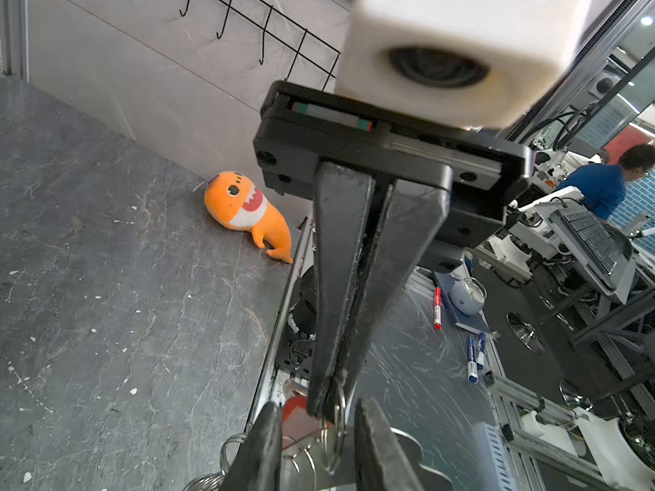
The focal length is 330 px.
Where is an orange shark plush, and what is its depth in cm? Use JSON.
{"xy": [239, 207], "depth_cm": 65.1}
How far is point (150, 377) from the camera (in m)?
0.434
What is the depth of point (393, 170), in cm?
11.0
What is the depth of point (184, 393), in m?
0.441
